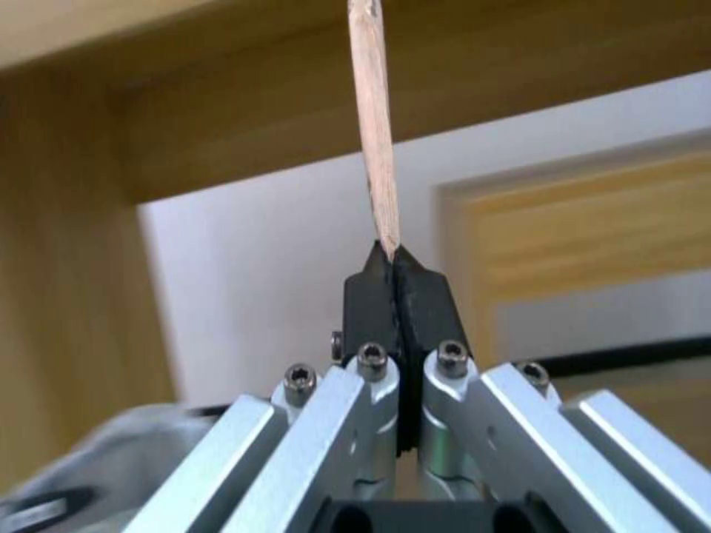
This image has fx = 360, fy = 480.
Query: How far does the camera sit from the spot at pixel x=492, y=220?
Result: ~36.4 cm
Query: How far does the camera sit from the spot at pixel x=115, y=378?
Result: ~64.8 cm
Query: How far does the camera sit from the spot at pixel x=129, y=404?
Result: ~66.8 cm
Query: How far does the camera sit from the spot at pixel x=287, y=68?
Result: ~65.2 cm
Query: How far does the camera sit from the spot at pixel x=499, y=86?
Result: ~62.8 cm
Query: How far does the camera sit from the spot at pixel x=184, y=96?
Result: ~68.7 cm
